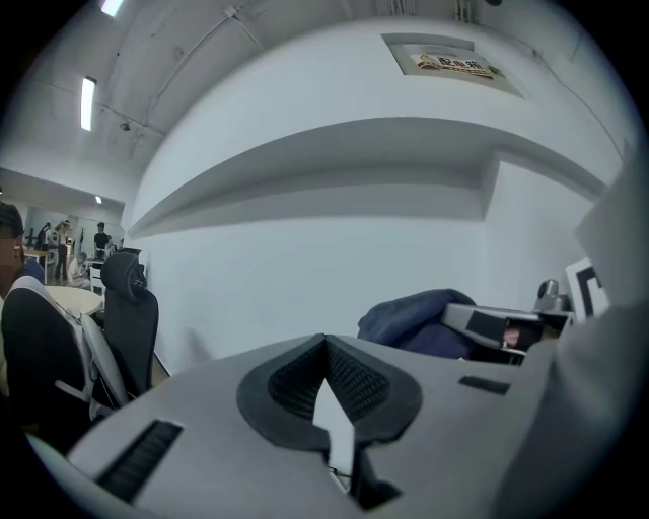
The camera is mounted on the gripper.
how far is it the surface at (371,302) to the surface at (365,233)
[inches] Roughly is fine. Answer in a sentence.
A string stretched from the surface at (371,302) to the surface at (365,233) would measure 7 inches.

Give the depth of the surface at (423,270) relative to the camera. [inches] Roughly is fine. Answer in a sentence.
From where the picture was taken, the surface at (423,270) is about 14 inches away.

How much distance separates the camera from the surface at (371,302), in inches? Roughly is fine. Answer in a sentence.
Seen from the camera, the surface at (371,302) lies at a depth of 15 inches.

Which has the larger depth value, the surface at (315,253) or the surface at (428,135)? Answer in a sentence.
Between the surface at (315,253) and the surface at (428,135), the one lying at greater depth is the surface at (315,253).

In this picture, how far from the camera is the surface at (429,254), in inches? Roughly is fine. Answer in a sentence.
From where the picture was taken, the surface at (429,254) is about 14 inches away.

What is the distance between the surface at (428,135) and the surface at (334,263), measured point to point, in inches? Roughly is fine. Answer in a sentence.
The segment joining the surface at (428,135) and the surface at (334,263) has a length of 16 inches.

